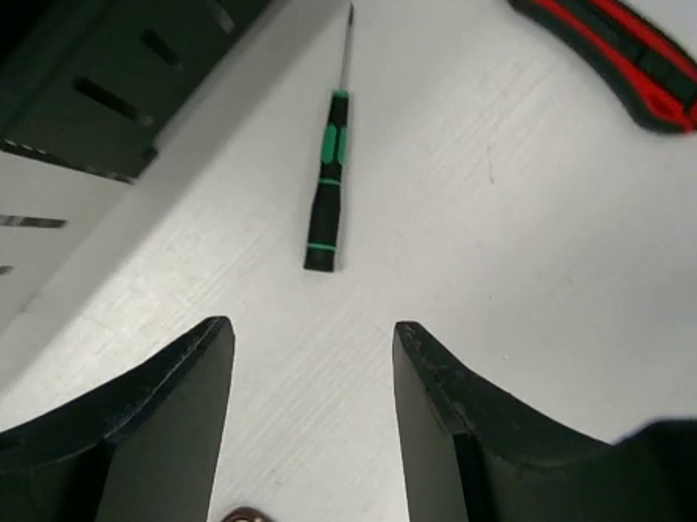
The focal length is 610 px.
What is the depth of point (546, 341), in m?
0.329
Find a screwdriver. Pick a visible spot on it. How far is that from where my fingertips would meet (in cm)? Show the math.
Where the fingertips would meet: at (310, 332), depth: about 14.9 cm
Screwdriver: at (327, 207), depth: about 32.3 cm
Ahead = object depth - fingertip depth = 32.3 - 14.9 = 17.4 cm
Right of the fingertips: about 0.3 cm
Down from the fingertips: about -4.6 cm
Distance = sqrt(ahead^2 + right^2 + down^2) = sqrt(17.4^2 + 0.3^2 + (-4.6)^2) = 18.0 cm
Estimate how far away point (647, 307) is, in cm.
32.5
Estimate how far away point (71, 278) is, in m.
0.346
